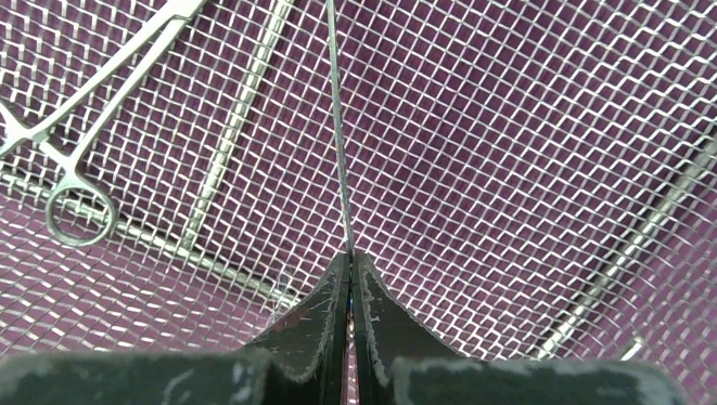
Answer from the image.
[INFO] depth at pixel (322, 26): 154 mm
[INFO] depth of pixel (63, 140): 171 mm
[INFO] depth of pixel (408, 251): 184 mm
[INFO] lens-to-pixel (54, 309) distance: 161 mm
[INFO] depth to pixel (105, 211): 183 mm
